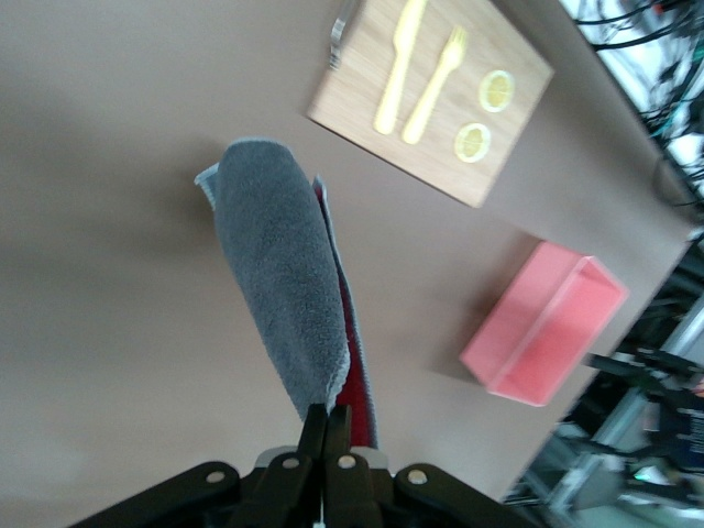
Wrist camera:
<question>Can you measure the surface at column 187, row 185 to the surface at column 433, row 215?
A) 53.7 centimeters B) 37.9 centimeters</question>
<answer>B) 37.9 centimeters</answer>
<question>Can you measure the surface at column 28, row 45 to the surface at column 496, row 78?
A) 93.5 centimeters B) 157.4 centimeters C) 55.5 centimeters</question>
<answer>C) 55.5 centimeters</answer>
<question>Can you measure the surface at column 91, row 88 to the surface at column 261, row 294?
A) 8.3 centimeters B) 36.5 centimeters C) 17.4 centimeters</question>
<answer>B) 36.5 centimeters</answer>
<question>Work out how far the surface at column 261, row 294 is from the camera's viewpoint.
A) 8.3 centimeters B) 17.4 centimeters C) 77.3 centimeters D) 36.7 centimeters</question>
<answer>B) 17.4 centimeters</answer>
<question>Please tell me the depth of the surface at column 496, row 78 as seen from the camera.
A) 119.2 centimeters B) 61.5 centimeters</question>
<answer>B) 61.5 centimeters</answer>
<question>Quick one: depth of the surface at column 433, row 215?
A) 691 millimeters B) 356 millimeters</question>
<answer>A) 691 millimeters</answer>
